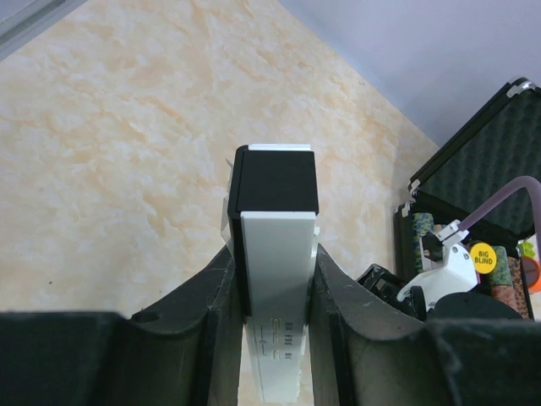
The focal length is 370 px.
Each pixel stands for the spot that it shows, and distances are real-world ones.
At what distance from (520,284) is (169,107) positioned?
2.093 feet

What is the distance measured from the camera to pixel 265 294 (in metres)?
0.114

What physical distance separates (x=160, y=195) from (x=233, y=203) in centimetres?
31.8

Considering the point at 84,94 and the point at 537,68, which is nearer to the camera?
the point at 84,94

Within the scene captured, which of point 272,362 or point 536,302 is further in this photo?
point 536,302

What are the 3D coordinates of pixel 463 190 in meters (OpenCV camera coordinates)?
(0.306, -0.019, 0.573)

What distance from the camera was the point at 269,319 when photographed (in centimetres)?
12.4

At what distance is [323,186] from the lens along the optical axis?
1.702ft

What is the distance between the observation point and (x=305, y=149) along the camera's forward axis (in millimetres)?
104

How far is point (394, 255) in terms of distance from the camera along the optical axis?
54.4 cm

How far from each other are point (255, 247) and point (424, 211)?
515mm

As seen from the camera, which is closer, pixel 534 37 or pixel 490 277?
pixel 534 37

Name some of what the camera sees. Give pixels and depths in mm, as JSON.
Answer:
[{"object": "black end cap", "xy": [276, 182], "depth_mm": 96}]

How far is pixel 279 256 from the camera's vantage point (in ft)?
0.330

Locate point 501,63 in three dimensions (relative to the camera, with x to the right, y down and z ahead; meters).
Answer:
(0.375, -0.226, 0.582)

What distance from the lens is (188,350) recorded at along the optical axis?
4.8 cm

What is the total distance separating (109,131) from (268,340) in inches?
13.00

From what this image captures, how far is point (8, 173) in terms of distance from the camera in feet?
1.071
